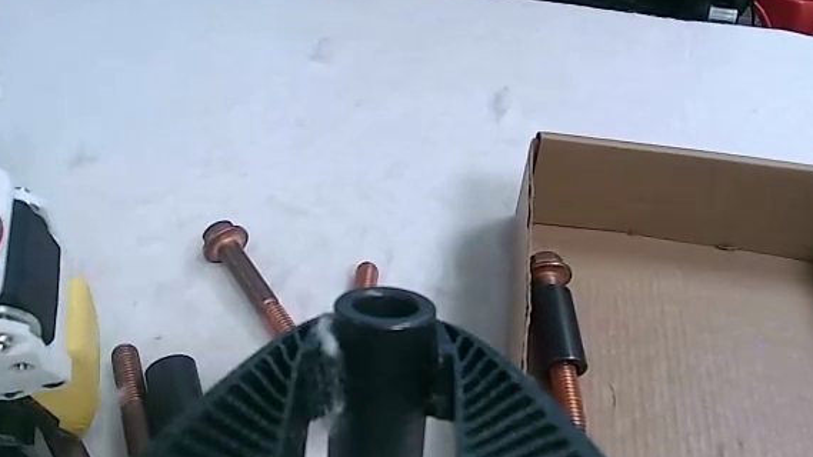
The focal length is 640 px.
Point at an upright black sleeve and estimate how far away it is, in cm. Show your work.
Pixel: (377, 404)
Opposite edges: (342, 380), (436, 384)
Size in pixels = √((436 − 342)² + (384 − 380)²) = 94 px
Actual size ≈ 1.8 cm
Distance from the camera = focal length × actual size / size in pixels = 640 × 1.8 / 94 = 12.3 cm
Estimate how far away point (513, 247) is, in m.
0.288
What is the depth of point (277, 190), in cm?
31.3
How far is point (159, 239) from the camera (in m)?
0.290
